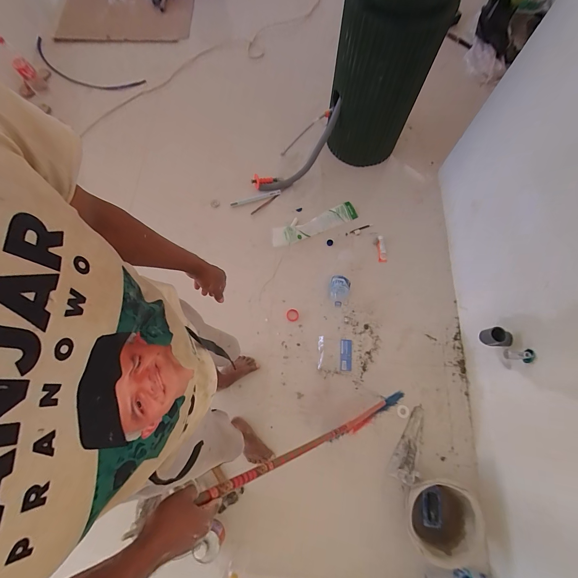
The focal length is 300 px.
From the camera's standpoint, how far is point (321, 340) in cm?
137.7

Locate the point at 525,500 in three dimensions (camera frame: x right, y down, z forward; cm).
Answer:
(82.2, 73.3, 104.0)

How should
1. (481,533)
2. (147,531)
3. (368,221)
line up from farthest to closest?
(368,221), (481,533), (147,531)

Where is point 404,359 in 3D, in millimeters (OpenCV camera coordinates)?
(520, 320, 1354)

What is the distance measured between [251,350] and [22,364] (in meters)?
1.226

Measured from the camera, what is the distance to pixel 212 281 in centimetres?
65.5

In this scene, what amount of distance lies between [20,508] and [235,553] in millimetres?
1314

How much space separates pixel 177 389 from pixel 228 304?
110.0cm

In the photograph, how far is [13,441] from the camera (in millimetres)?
167

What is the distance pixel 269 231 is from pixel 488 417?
4.078ft

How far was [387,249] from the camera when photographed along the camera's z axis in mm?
1523

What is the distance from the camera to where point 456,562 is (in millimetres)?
1017

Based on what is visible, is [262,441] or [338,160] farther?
[338,160]

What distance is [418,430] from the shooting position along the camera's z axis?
1.261 meters

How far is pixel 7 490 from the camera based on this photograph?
0.533 feet

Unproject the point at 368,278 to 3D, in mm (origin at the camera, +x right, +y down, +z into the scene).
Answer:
(390, -51, 1460)

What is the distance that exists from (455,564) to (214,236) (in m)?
1.696

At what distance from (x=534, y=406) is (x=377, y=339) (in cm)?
59.0

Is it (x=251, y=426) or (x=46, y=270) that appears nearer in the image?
(x=46, y=270)

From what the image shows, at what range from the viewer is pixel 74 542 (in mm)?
204

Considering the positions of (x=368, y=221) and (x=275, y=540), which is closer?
(x=275, y=540)

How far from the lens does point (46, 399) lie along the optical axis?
0.187 m

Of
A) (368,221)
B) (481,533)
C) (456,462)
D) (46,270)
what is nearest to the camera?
(46,270)
